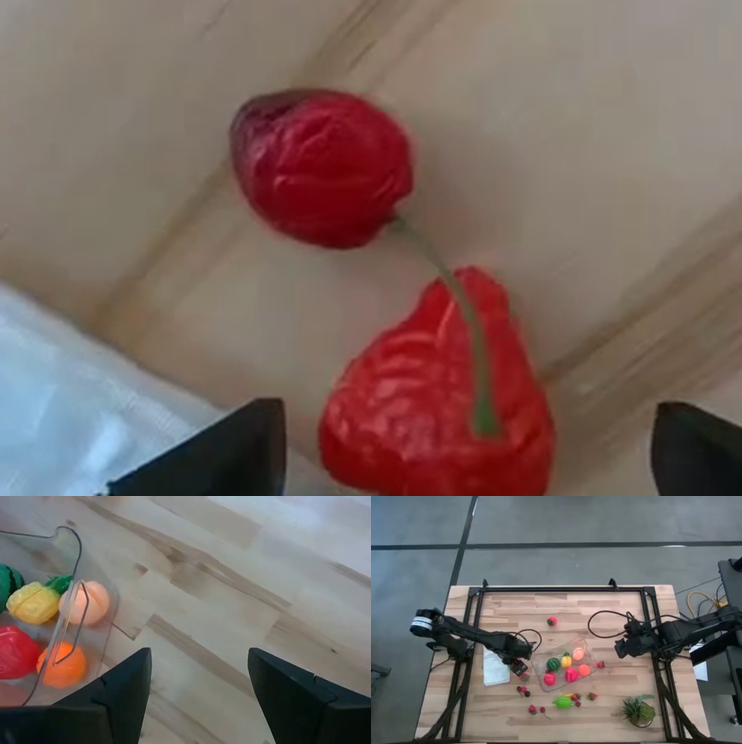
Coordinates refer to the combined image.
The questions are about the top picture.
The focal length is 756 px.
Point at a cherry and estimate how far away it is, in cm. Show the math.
Pixel: (324, 168)
Endpoints: (233, 168), (412, 168)
Apparent size = 412 - 233 = 179 px
Physical size ≈ 2.3 cm
Distance = focal length * physical size / apparent size = 756 * 2.3 / 179 = 9.7 cm
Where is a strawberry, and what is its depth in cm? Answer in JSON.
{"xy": [435, 403], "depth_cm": 10.2}
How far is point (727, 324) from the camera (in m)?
0.117
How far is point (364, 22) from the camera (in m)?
0.099
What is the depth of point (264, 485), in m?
0.093
